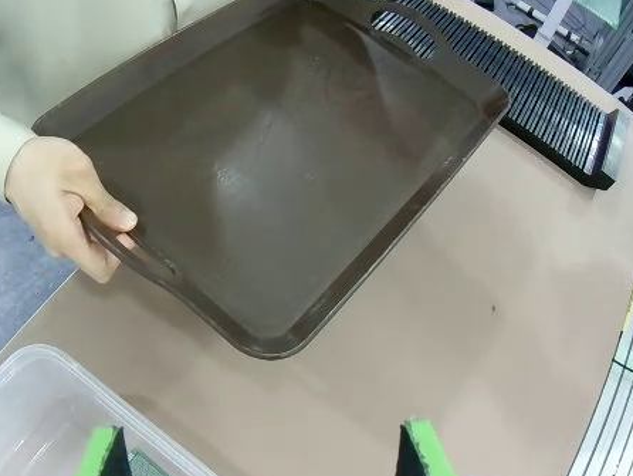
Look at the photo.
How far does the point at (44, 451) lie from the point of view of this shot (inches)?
16.6 inches
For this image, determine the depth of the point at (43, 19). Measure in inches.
16.5 inches
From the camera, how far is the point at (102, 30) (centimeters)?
46.6 centimeters
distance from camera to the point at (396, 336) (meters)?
0.549 meters
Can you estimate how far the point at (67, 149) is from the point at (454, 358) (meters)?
0.443 meters
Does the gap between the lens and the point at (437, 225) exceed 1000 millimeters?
no
